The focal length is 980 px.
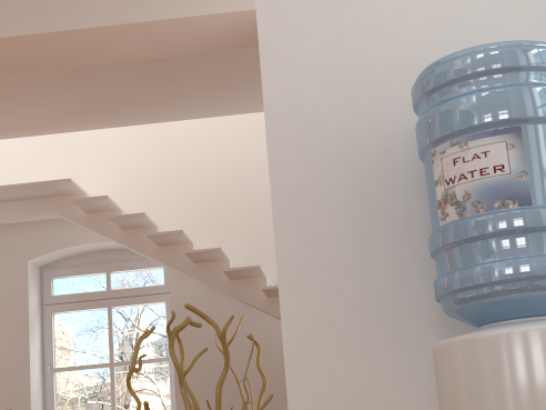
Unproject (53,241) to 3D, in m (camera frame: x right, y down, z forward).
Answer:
(-2.02, 0.34, 9.20)

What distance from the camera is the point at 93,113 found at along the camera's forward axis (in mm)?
7742

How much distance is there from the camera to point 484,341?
74.2 inches

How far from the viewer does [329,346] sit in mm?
2337

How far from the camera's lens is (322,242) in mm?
2399

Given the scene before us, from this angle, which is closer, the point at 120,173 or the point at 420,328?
the point at 420,328

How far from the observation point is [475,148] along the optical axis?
1991mm

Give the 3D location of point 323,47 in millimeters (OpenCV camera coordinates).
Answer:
(130, -403, 2520)

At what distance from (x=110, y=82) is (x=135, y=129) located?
2.24 meters

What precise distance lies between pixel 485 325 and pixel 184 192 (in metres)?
7.28

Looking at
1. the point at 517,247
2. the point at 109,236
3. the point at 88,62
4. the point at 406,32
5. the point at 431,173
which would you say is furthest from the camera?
the point at 109,236

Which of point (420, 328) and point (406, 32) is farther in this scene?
point (406, 32)

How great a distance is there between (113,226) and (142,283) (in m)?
2.81

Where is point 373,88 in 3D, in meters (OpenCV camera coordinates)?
(0.25, -0.29, 2.48)

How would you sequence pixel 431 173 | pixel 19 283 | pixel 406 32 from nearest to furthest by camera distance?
pixel 431 173, pixel 406 32, pixel 19 283

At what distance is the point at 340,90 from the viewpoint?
2487 mm

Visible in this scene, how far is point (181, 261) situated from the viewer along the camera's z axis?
8.33m

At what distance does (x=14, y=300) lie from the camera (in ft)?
29.9

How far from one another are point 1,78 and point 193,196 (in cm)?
263

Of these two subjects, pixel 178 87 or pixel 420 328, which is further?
pixel 178 87

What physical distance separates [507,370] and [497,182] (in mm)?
374

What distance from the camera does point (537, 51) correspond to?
2008mm

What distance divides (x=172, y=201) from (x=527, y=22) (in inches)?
271
